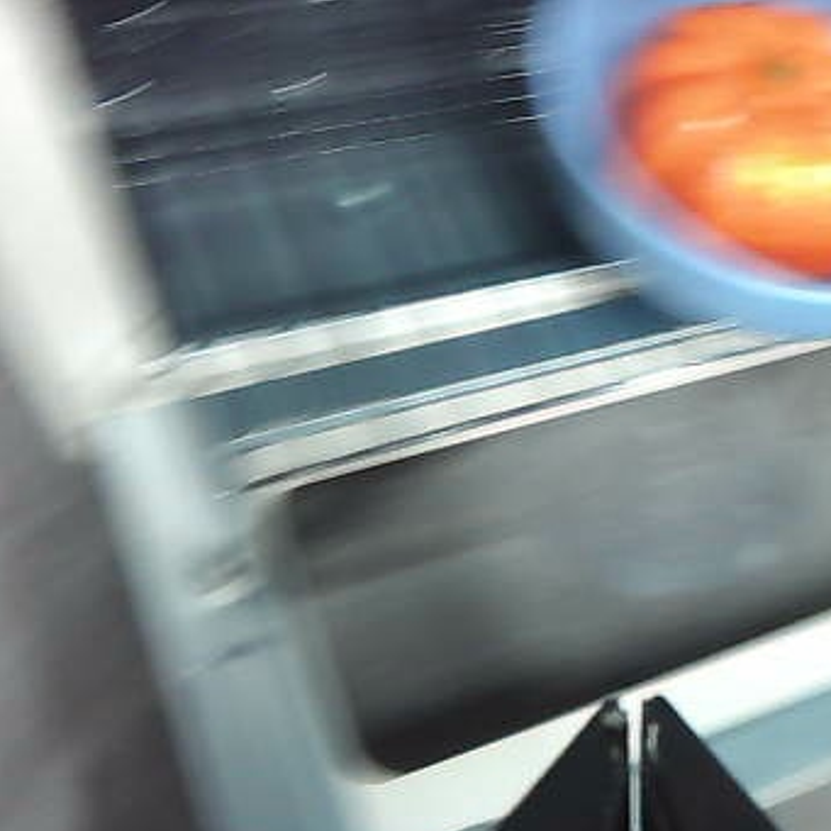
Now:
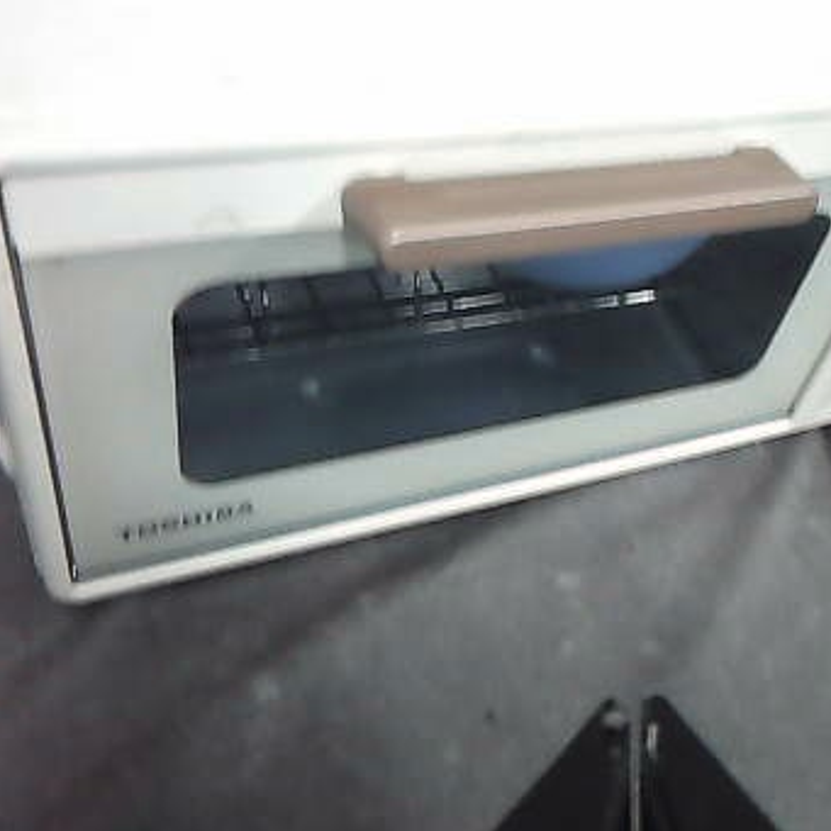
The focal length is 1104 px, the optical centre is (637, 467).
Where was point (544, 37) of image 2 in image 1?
out of view
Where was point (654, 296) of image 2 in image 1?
hidden
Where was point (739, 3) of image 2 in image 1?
out of view
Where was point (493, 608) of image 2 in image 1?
[571, 467]
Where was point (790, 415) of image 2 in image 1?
out of view
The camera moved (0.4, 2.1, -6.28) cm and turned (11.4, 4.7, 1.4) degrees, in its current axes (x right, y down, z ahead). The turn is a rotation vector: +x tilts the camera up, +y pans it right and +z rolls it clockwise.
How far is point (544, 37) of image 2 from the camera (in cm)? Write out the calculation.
In image 1: out of view, so can't triangulate
Estimated depth ~ 31.3 cm
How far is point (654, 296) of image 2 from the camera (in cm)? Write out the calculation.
In image 1: hidden, so can't triangulate
Estimated depth ~ 53.5 cm
